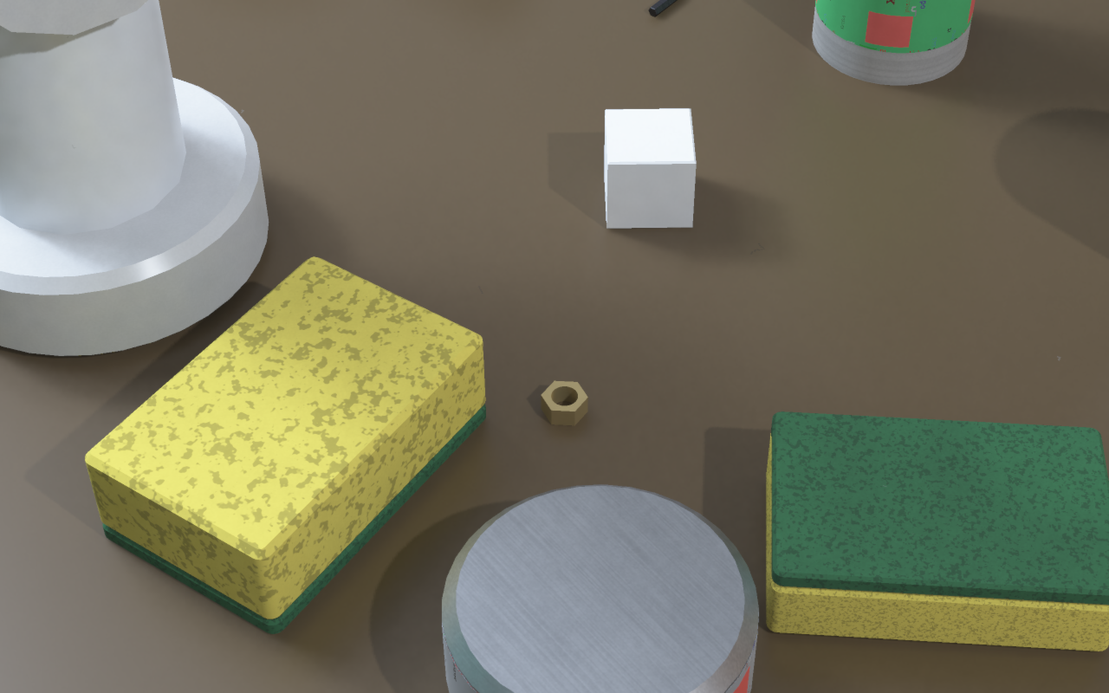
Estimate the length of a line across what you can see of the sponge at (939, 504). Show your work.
True size: about 6.7 cm
Edge pixels: (933, 641), (944, 420)
Size in pixels = sqrt((944 - 933)^2 + (641 - 420)^2) = 221 px
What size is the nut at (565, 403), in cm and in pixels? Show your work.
True size: about 1.4 cm
Edge pixels: (541, 403), (587, 403)
Size in pixels = 587 - 541 = 46 px
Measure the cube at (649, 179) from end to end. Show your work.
True size: about 4.1 cm
Edge pixels: (649, 109), (650, 227)
Size in pixels = sqrt((650 - 649)^2 + (227 - 109)^2) = 118 px
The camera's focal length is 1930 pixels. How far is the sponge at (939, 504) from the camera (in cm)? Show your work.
Distance = focal length * true size / size in pixels = 1930 * 6.7 / 221 = 58.5 cm
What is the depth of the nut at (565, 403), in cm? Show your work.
Distance = focal length * true size / size in pixels = 1930 * 1.4 / 46 = 58.7 cm
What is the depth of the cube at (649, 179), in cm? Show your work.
Distance = focal length * true size / size in pixels = 1930 * 4.1 / 118 = 67.1 cm
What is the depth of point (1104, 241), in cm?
66.5
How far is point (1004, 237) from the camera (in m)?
0.666
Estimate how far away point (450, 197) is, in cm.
68.3
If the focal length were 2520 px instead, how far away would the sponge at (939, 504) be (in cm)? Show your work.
Distance = focal length * true size / size in pixels = 2520 * 6.7 / 221 = 76.4 cm
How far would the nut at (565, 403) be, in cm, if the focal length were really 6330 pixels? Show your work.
Distance = focal length * true size / size in pixels = 6330 * 1.4 / 46 = 192.7 cm
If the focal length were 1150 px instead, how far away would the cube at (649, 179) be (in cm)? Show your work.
Distance = focal length * true size / size in pixels = 1150 * 4.1 / 118 = 40.0 cm
